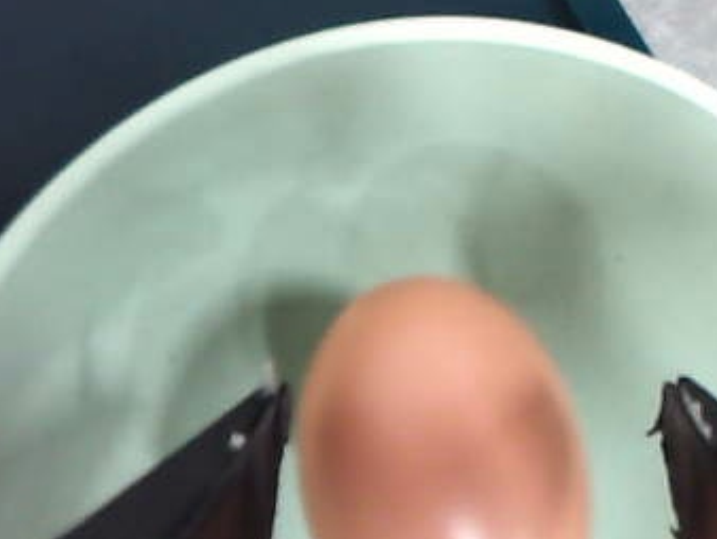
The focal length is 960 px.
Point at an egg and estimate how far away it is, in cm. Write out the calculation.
Pixel: (444, 474)
Edge pixels: (306, 511), (579, 448)
Apparent size = √((579 - 306)² + (511 - 448)²) = 280 px
Physical size ≈ 3.8 cm
Distance = focal length · physical size / apparent size = 960 · 3.8 / 280 = 13.0 cm
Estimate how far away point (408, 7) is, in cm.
19.5
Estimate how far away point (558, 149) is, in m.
0.152
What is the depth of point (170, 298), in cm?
14.9
